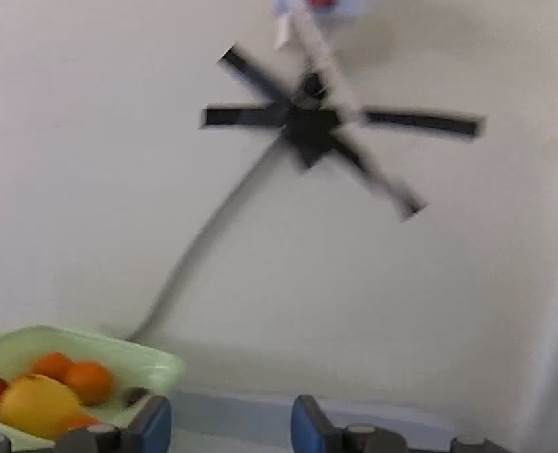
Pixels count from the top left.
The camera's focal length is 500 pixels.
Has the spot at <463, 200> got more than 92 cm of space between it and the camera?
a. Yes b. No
b.
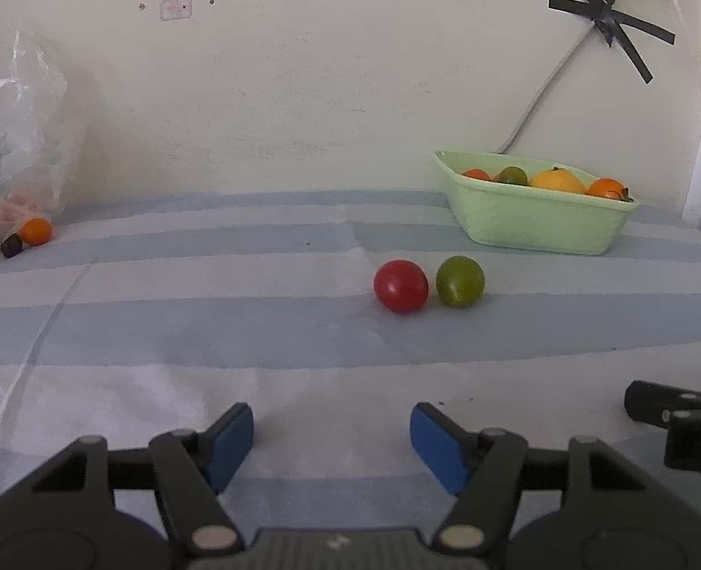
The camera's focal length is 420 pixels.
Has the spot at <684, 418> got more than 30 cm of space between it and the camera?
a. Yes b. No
b.
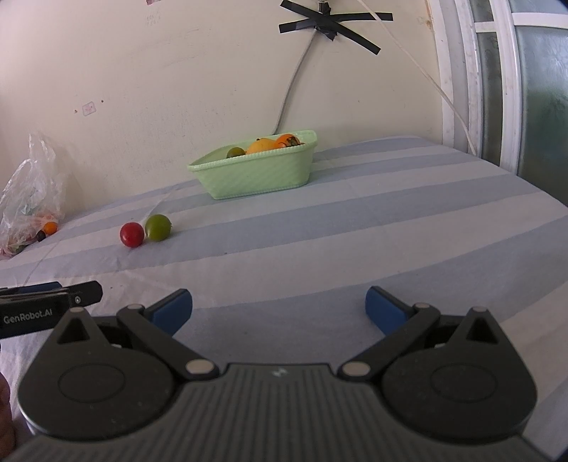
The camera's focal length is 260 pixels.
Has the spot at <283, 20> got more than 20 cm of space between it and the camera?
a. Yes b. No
a.
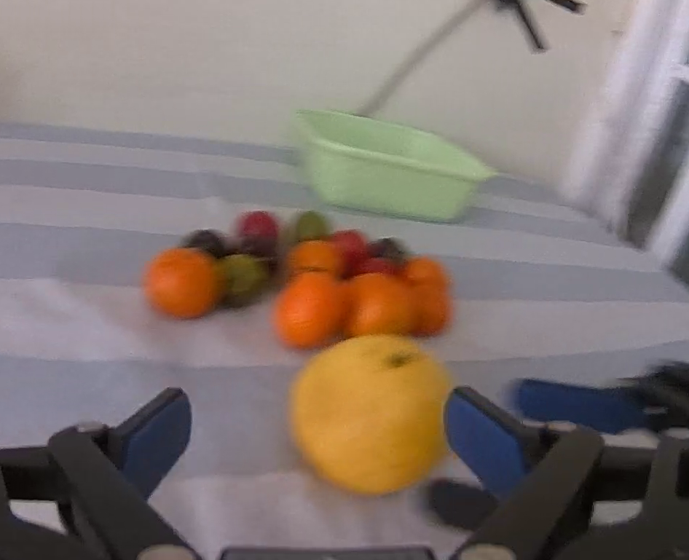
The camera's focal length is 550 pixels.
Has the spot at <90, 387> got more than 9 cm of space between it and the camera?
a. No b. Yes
b.
